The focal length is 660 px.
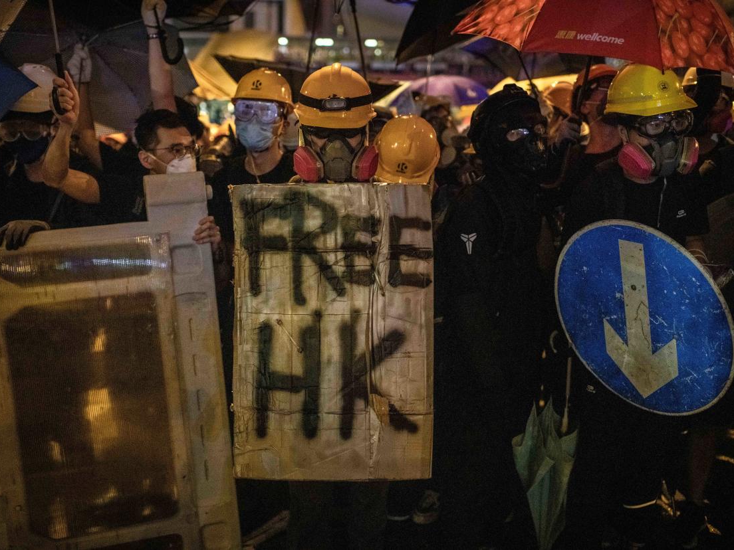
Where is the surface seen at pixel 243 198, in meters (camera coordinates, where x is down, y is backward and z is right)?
(-0.32, -2.72, -0.51)

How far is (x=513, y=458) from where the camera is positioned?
11.9 ft

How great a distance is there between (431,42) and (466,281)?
292 cm

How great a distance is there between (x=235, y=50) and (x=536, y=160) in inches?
591

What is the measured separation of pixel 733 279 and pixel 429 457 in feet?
6.84

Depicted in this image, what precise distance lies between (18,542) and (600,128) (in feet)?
13.1

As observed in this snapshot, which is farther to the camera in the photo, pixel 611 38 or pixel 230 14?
pixel 230 14

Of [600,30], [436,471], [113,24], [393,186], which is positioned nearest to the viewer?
[393,186]

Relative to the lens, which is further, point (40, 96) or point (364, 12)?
point (364, 12)

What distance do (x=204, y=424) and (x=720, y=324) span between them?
2344mm

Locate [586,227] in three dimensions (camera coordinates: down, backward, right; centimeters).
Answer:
(-23, -315, 104)

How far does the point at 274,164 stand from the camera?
3.95 metres

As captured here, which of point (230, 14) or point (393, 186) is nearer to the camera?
point (393, 186)

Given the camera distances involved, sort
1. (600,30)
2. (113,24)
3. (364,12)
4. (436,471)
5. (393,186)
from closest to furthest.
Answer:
(393,186) < (600,30) < (436,471) < (113,24) < (364,12)

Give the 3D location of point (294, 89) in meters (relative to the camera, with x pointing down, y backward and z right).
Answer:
(-1.85, -6.55, -0.73)

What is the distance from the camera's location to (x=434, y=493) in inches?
162

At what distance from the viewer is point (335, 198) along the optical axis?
8.95ft

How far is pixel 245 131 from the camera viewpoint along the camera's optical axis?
12.9 ft

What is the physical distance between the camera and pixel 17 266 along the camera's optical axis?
2.85 m

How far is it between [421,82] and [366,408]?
7.84m

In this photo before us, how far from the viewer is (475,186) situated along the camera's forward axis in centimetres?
340

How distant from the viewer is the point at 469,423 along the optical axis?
356 centimetres

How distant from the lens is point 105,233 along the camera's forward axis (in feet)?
9.50
